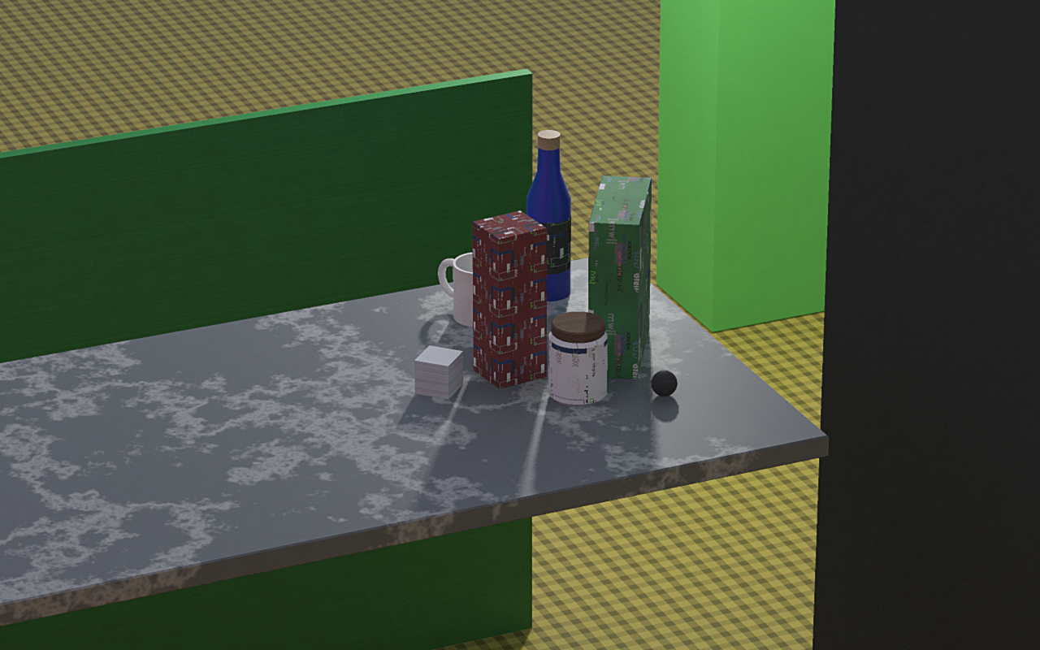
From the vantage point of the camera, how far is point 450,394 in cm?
489.9

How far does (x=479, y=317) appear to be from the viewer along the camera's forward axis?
16.161ft

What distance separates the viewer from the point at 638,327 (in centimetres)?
491.8

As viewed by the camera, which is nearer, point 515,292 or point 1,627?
point 515,292

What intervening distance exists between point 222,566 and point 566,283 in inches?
33.58

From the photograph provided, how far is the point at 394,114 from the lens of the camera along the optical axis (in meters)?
5.452

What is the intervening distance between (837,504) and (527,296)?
88.3 cm

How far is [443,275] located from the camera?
5.146 meters

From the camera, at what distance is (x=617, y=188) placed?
4968 millimetres

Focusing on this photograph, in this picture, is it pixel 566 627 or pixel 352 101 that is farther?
pixel 566 627

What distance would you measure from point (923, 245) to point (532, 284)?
0.621 meters

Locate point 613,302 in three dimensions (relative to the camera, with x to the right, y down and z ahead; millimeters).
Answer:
(119, -29, 4908)

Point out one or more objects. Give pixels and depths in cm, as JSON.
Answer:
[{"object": "bottle", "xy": [552, 214], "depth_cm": 511.8}, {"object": "jar", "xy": [578, 359], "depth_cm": 484.2}]

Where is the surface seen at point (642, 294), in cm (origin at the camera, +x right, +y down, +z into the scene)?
(15.8, -3.9, 495.1)

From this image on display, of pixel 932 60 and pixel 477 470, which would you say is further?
pixel 932 60

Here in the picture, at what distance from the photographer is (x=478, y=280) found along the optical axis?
490.6 centimetres

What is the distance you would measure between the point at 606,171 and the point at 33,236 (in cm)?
243.9

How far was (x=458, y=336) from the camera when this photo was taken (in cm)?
506.9
